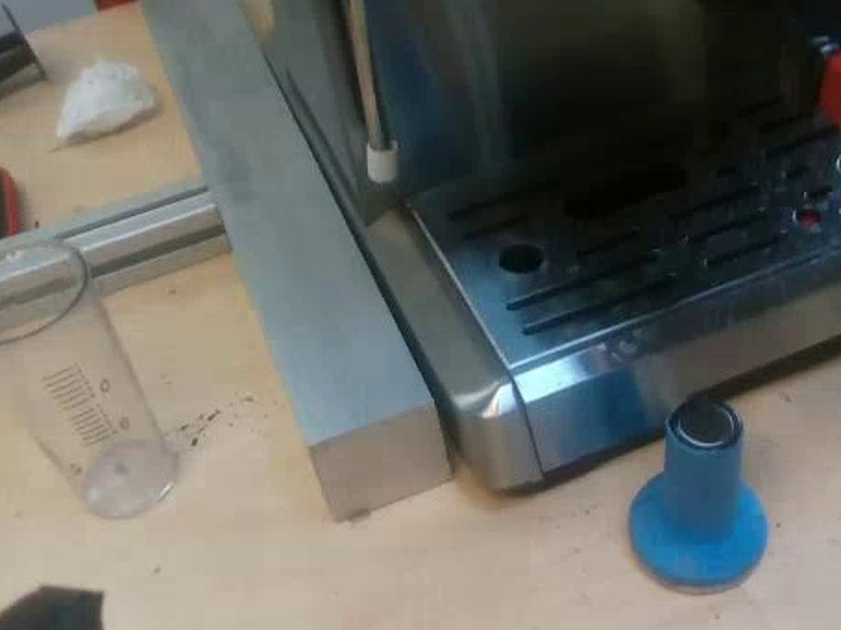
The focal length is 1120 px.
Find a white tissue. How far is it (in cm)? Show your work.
Location: (106, 100)
Edge pixels: (62, 110), (144, 82)
Size in pixels = √((144 − 62)² + (110 − 82)²) = 87 px
Actual size ≈ 5.0 cm
Depth = focal length × actual size ÷ size in pixels = 1120 × 5.0 ÷ 87 = 64.4 cm
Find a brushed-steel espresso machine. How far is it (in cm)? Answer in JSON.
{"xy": [612, 211], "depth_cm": 47.5}
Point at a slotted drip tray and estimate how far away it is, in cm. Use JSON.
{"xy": [562, 254], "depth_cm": 46.0}
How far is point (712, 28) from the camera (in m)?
0.495
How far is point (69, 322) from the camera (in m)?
0.393
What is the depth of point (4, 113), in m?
0.689
